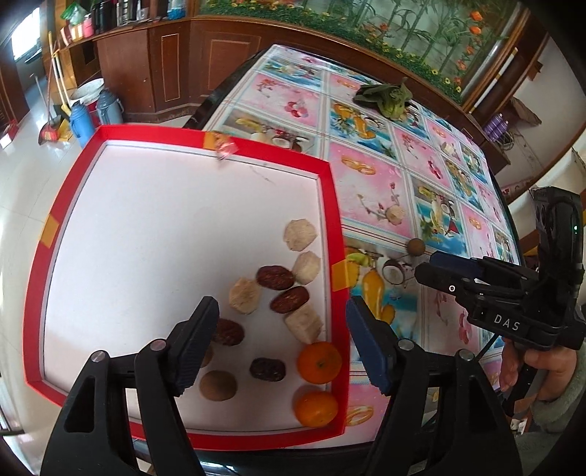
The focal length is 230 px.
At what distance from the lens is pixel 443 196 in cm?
32.1

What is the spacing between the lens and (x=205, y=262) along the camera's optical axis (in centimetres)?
17.1

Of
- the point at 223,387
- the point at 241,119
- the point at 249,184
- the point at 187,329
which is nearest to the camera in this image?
the point at 187,329

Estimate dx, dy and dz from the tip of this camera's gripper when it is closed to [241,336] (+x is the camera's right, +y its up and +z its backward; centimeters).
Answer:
(-2.8, -3.3, -1.6)

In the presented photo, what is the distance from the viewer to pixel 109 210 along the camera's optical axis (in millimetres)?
159

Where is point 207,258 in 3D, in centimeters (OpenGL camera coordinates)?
(-5.9, -1.5, -17.3)

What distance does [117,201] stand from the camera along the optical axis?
16.5 cm

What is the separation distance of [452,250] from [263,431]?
0.34 m

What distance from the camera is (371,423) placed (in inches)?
5.79

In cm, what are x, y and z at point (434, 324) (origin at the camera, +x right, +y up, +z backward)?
(18.2, -10.1, -20.9)

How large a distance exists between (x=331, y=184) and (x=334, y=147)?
0.345 ft

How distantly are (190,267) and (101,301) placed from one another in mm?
83

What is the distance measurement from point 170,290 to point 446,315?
0.31 meters

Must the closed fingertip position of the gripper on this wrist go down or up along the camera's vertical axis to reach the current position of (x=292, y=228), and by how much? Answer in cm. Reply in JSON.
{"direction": "up", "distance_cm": 4.5}

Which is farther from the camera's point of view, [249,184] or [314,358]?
[249,184]

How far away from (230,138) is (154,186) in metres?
0.09

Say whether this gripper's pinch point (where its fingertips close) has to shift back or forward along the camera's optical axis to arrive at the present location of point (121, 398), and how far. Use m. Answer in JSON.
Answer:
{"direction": "back", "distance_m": 0.081}

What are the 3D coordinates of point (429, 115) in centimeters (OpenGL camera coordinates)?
(42.4, 35.7, -47.0)

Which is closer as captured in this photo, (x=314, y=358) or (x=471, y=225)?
(x=314, y=358)

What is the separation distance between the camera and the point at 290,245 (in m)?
0.20

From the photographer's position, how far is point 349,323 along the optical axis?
10.3 centimetres

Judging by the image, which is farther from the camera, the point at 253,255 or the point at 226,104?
the point at 226,104

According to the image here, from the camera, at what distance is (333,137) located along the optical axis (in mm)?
302

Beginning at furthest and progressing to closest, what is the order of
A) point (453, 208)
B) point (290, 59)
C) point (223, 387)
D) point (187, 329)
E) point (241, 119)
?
point (290, 59), point (453, 208), point (241, 119), point (223, 387), point (187, 329)

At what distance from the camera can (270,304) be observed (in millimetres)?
171

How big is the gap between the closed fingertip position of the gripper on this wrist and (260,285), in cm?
4.6

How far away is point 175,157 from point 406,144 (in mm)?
398
